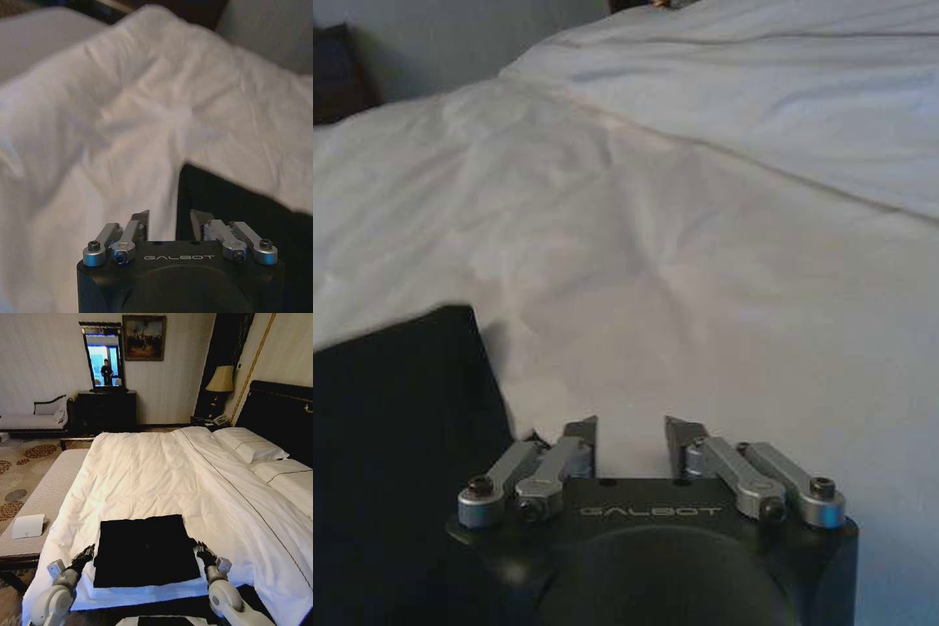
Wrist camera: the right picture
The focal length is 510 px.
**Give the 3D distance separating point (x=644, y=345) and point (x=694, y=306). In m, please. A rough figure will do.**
0.05 m

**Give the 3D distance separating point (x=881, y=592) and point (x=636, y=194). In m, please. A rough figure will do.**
0.37 m

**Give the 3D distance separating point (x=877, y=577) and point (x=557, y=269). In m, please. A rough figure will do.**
0.30 m

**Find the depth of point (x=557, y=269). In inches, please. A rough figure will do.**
16 in

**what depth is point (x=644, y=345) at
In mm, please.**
319 mm

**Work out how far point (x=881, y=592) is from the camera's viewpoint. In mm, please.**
185 mm

